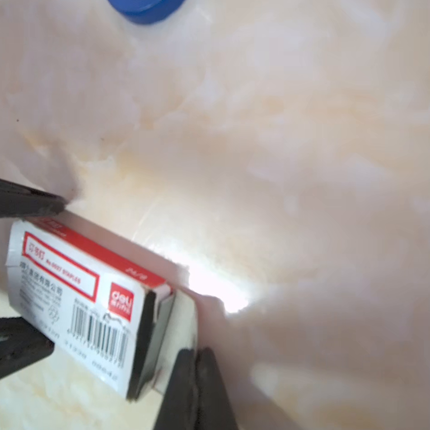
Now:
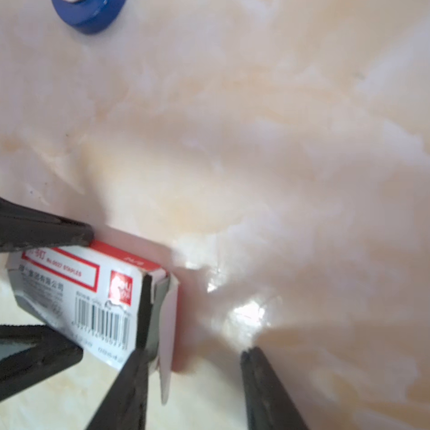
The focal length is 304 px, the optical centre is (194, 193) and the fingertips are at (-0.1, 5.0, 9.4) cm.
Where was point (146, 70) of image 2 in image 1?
[210, 77]
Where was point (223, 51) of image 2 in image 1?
[316, 68]
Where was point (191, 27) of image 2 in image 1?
[276, 33]
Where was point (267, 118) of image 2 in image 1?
[368, 158]
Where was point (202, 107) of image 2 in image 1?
[279, 132]
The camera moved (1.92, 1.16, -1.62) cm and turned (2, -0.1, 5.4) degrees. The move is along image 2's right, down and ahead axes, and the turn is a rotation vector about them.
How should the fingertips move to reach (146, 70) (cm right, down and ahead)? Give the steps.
Match in image 1: (210, 77)
Lens distortion: small
Without the rotation = (210, 77) rotated by (-2, 0.1, -5.4) degrees = (200, 88)
Parallax in x = 200 − 146 = 54 px
Pixels from centre = 200 − 194 = 6 px
Depth = (focal length × move right − pixels from centre × move ahead) / parallax = (304 × 1.92 − 6 × (-1.62)) / 54 = (583.68 − (-9.72)) / 54 = 593.4 / 54 = 11.0 cm
Right of the camera ≈ -1.7 cm
Down from the camera ≈ -4.2 cm
Offset = (right, down, depth) − fingertips = (-1.7, -4.2, 11.0) − (-0.1, 5.0, 9.4) = (-1.6, -9.2, 1.6) cm
If I closed now, would that point be between the fingertips? no
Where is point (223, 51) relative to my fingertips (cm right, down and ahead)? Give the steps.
Match in image 1: (316, 68)
Lens distortion: small
Without the rotation = (316, 68) rotated by (-2, 0.1, -5.4) degrees = (303, 69)
Parallax in x = 303 − 223 = 80 px
Pixels from centre = 303 − 194 = 109 px
Depth = (focal length × move right − pixels from centre × move ahead) / parallax = (304 × 1.92 − 109 × (-1.62)) / 80 = (583.68 − (-176.58)) / 80 = 760.26 / 80 = 9.5 cm
Right of the camera ≈ 0.9 cm
Down from the camera ≈ -4.2 cm
Offset = (right, down, depth) − fingertips = (0.9, -4.2, 9.5) − (-0.1, 5.0, 9.4) = (1.0, -9.2, 0.1) cm
If I closed now, would that point be between the fingertips? no
